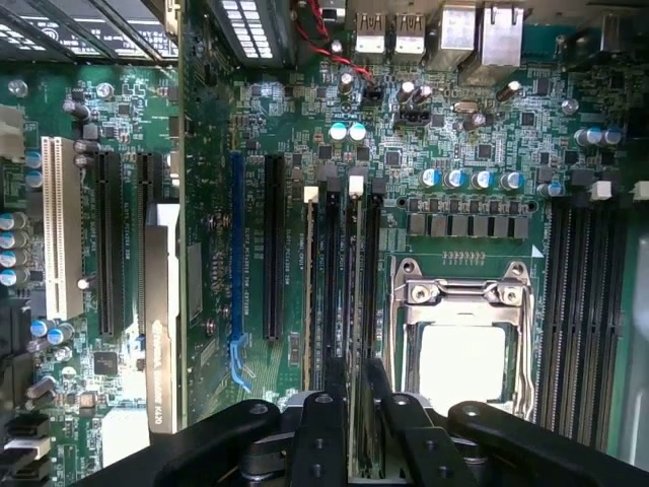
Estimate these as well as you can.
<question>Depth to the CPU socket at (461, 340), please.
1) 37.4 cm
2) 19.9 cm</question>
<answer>2</answer>
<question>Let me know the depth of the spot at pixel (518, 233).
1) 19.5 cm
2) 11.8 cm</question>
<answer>1</answer>
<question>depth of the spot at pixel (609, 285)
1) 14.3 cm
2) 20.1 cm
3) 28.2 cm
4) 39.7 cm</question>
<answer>2</answer>
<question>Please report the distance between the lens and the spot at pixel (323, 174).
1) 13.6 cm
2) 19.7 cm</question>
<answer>2</answer>
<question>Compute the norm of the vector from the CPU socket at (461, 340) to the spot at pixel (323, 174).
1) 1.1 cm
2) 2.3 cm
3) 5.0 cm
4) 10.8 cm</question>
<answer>4</answer>
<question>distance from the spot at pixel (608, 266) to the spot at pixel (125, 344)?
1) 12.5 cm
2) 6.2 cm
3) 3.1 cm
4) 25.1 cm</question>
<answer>4</answer>
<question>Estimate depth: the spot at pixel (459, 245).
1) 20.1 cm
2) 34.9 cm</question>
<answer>1</answer>
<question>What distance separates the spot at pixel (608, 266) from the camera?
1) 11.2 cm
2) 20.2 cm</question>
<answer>2</answer>
